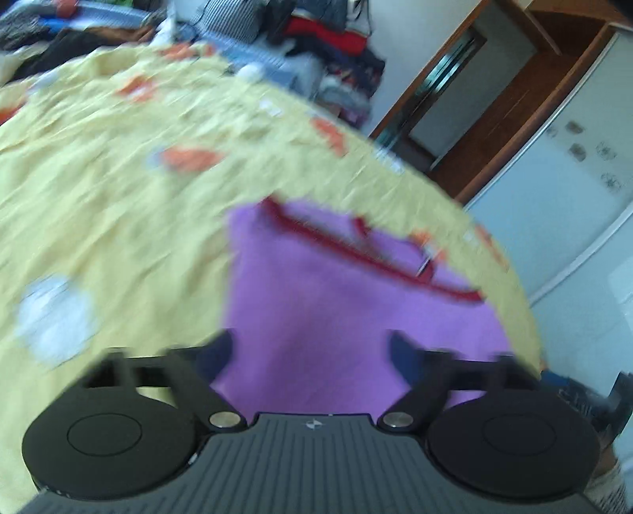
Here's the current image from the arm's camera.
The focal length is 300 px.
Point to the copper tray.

No copper tray in view, so I can't say.

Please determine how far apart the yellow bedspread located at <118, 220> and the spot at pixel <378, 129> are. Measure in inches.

roughly 99.4 inches

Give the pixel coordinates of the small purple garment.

<337, 300>

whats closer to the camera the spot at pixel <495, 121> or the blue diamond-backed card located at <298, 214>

No blue diamond-backed card in view, so I can't say.

